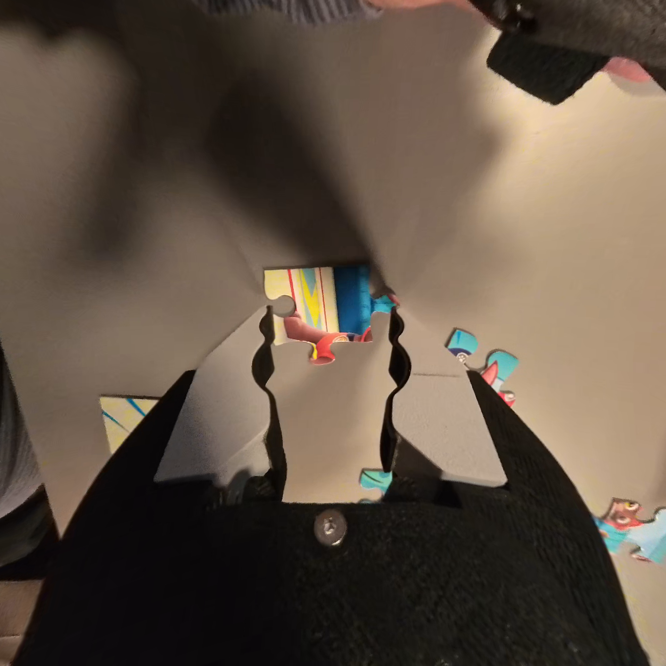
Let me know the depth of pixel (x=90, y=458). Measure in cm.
About 19.6 centimeters
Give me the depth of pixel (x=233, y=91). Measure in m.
About 0.132 meters
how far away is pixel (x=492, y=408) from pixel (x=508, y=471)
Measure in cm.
About 1.9 centimeters
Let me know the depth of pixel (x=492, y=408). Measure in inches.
About 3.1 inches
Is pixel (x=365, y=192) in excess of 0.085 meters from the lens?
Yep
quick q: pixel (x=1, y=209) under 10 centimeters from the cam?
Nope
